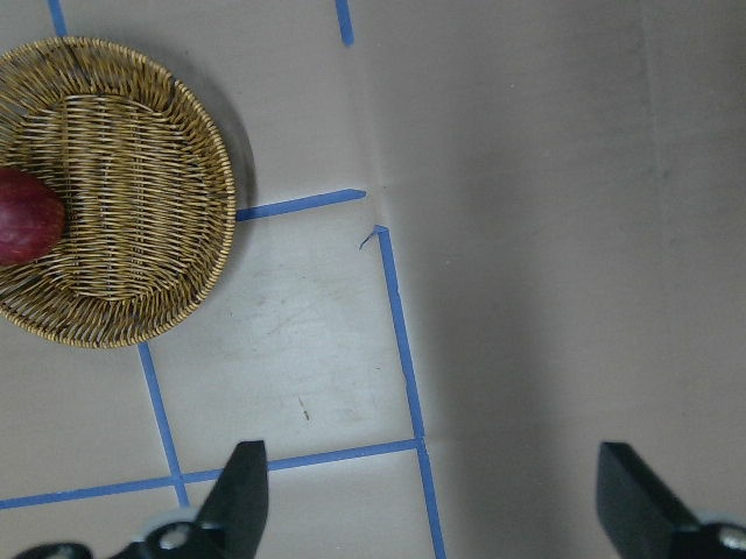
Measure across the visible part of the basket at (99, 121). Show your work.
Real size ~ 24.6 cm
Edges: (117, 44), (117, 346)
Apparent size = 346 - 44 = 302 px
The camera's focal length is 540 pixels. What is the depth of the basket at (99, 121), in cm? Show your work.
Distance from the camera = focal length * real size / apparent size = 540 * 24.6 / 302 = 44.0 cm
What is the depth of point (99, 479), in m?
0.51
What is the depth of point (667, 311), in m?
0.47
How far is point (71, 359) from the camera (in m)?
0.49
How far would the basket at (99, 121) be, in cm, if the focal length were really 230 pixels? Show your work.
Distance from the camera = focal length * real size / apparent size = 230 * 24.6 / 302 = 18.7 cm
